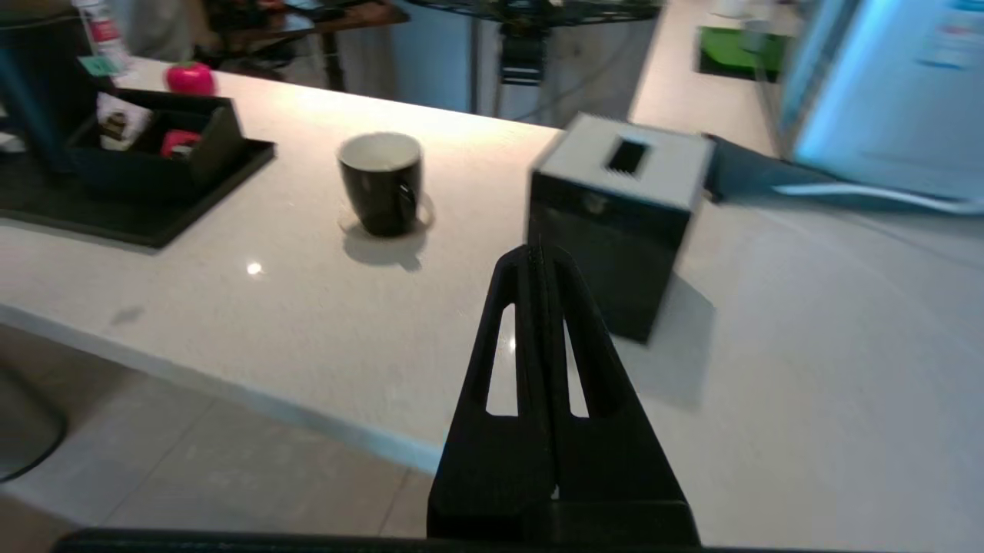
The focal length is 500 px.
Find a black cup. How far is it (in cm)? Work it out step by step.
Pixel: (383, 183)
Edges: (375, 132), (393, 236)
Size in pixels = √((393 - 375)² + (236 - 132)²) = 106 px
Actual size ≈ 11.4 cm
Depth = focal length × actual size / size in pixels = 500 × 11.4 / 106 = 53.8 cm
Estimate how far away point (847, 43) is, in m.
0.568
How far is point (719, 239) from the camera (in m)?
0.564
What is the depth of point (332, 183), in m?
0.634
